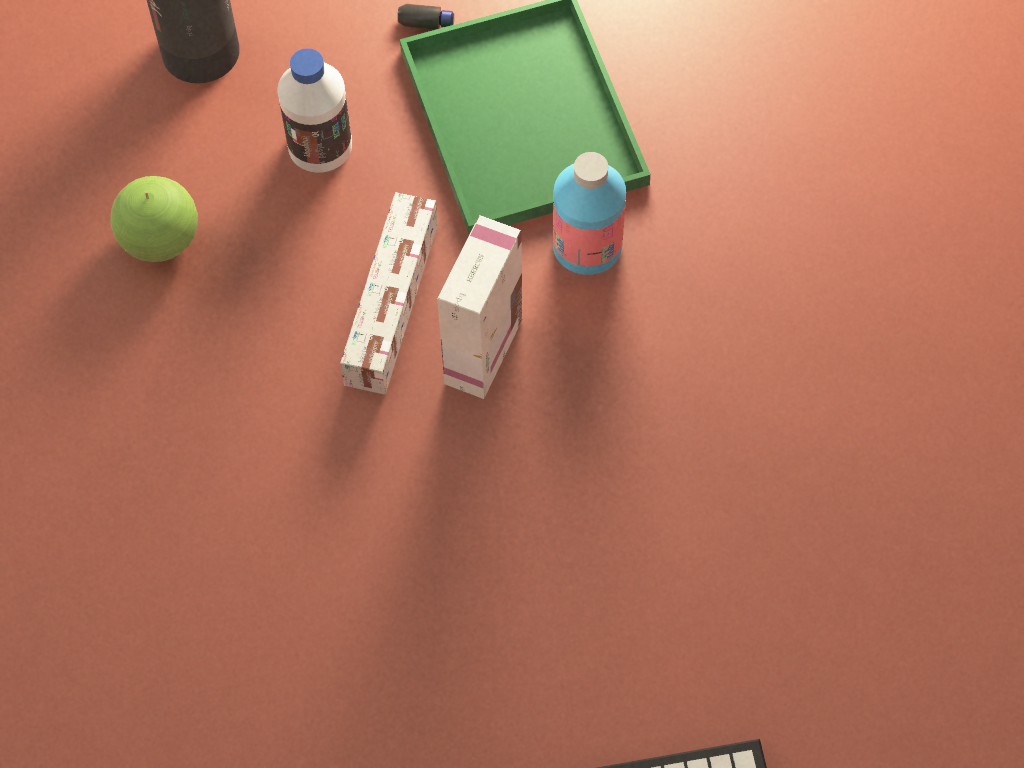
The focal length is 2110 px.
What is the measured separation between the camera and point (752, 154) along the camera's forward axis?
2.002 metres

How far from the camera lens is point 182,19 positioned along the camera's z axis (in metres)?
1.953

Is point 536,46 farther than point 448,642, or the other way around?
point 536,46

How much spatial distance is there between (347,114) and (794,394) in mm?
486

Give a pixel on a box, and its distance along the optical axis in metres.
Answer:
(389, 293), 1.886 metres

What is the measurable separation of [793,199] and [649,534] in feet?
1.208

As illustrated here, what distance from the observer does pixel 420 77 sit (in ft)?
6.697

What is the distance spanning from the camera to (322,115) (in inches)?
75.43

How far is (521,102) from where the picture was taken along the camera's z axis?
2.027 metres

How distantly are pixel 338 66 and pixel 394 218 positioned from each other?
0.702 ft

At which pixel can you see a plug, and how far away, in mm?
(424, 16), 2053 mm

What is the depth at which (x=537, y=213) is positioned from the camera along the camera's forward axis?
1.967 metres

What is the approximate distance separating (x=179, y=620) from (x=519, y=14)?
68.4 cm

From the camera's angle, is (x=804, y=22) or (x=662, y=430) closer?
(x=662, y=430)

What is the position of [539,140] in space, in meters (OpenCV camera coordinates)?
(0.026, -0.231, 2.007)

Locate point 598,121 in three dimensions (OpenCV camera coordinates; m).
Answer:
(0.082, -0.250, 2.017)

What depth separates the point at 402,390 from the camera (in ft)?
6.209

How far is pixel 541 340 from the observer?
6.280ft

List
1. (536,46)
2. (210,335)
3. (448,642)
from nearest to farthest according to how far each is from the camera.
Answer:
(448,642), (210,335), (536,46)
